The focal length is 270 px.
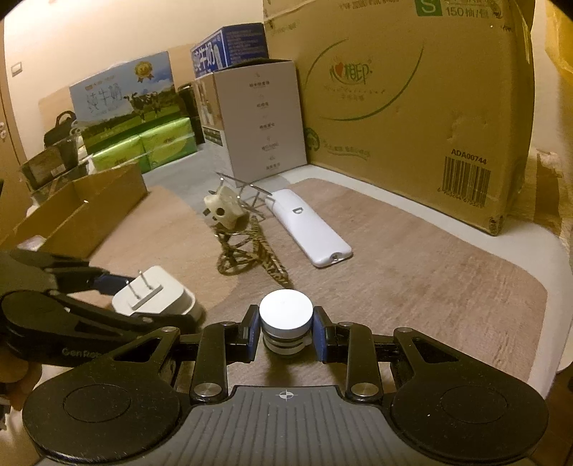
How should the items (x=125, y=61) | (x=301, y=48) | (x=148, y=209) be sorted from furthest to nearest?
1. (x=125, y=61)
2. (x=148, y=209)
3. (x=301, y=48)

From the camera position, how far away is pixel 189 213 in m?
0.352

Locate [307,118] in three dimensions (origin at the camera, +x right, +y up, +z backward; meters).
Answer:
(0.033, 0.207, -0.391)

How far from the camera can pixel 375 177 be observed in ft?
1.112

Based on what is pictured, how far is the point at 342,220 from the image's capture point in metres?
0.288

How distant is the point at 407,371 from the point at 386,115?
29.3 centimetres

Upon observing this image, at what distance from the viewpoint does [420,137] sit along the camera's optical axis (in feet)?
0.828

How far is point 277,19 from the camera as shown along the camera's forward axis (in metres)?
0.319

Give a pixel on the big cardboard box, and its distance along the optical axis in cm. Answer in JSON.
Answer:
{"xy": [411, 107], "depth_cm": 24.0}

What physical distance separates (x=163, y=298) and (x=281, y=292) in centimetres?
9.7

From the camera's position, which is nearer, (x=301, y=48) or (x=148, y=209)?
(x=301, y=48)

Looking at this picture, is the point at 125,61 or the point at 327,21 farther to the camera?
the point at 125,61

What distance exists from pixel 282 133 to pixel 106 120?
47.2 centimetres

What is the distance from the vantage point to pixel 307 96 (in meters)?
0.364

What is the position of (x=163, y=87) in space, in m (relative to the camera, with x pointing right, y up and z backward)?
(-0.314, 0.408, -0.541)

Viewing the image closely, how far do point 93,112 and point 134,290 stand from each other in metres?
0.582

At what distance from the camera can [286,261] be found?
9.72 inches

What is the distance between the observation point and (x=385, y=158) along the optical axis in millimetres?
307
